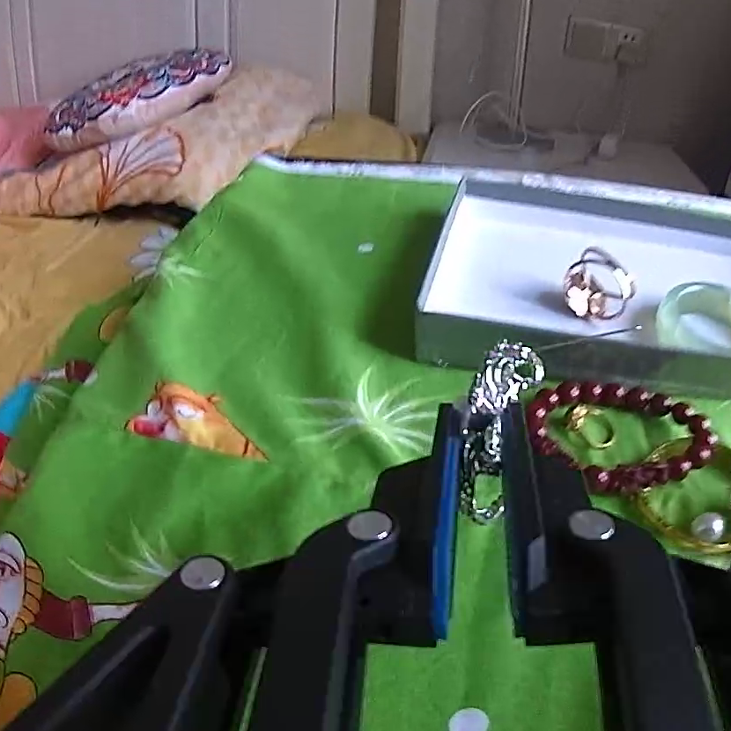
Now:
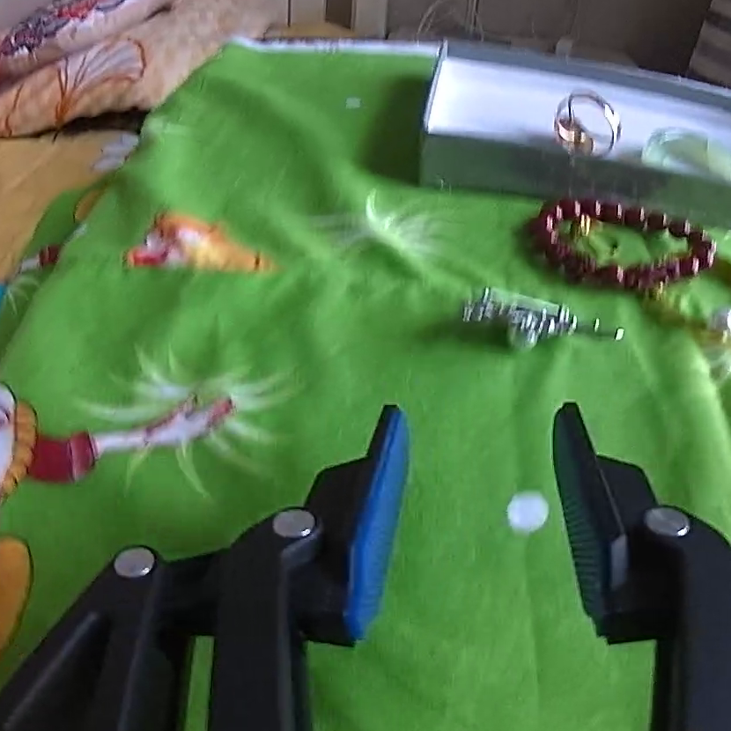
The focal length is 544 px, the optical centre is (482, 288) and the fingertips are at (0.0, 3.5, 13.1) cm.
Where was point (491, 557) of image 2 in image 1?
out of view
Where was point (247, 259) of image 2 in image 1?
[237, 443]
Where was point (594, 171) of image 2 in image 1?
[598, 349]
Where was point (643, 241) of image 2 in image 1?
[642, 425]
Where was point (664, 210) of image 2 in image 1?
[669, 392]
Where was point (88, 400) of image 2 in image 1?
[87, 566]
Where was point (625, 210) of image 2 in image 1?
[627, 393]
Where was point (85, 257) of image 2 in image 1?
[90, 415]
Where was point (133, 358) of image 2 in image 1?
[128, 532]
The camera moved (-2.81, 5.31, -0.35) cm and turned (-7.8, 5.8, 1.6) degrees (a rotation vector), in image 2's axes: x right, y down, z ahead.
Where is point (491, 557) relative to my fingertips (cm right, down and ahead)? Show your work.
Match in image 1: out of view, so can't triangulate
Estimated depth ≈ 13.8 cm
Right of the camera ≈ 0.2 cm
Down from the camera ≈ 7.5 cm
From the fingertips = (right, down, depth) - fingertips = (0.2, 7.5, 13.8) - (0.0, 3.5, 13.1) = (0.2, 4.0, 0.7) cm
Would closing now pinch that exact spot? no
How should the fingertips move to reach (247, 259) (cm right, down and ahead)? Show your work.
Match in image 1: (237, 443)
Lens distortion: too large to triangulate
Estimated depth ≈ 21.1 cm
Right of the camera ≈ -9.7 cm
Down from the camera ≈ -1.2 cm
From the fingertips = (right, down, depth) - fingertips = (-9.7, -1.2, 21.1) - (0.0, 3.5, 13.1) = (-9.7, -4.7, 8.0) cm
Would closing now pinch that exact spot? no
